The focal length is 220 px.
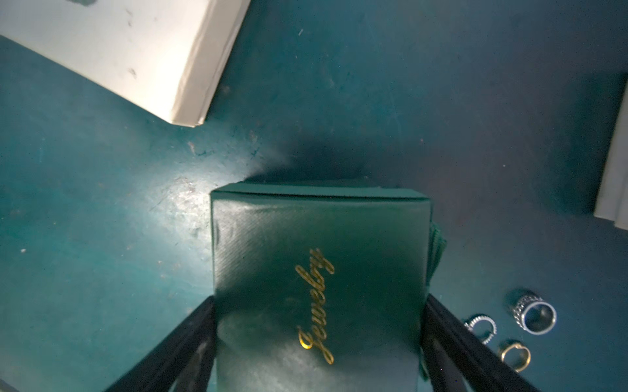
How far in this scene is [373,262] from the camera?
8.4cm

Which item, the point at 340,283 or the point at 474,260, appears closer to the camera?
the point at 340,283

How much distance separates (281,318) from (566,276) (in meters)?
0.192

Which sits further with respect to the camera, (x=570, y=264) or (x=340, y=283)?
(x=570, y=264)

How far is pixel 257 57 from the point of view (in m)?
0.133

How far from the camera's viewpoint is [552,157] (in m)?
0.137

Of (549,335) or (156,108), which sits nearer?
(156,108)

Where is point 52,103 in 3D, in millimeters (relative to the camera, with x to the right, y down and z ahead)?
(-163, -51, 137)

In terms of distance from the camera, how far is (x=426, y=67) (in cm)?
13.2

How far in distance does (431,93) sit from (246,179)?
12.5 centimetres

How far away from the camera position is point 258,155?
0.459 ft

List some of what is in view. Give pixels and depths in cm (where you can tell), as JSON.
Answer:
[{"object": "wide patterned band", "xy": [535, 314]}, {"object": "dark green box", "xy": [319, 258], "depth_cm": 8.4}]

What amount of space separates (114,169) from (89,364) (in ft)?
0.443

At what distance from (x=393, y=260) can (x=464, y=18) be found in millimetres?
140

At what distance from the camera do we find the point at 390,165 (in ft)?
0.458

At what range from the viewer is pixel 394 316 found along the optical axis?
0.284 ft

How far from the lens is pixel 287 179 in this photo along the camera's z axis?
14.1 centimetres

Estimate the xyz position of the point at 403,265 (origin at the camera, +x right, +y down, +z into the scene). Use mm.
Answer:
(35, 27, 84)
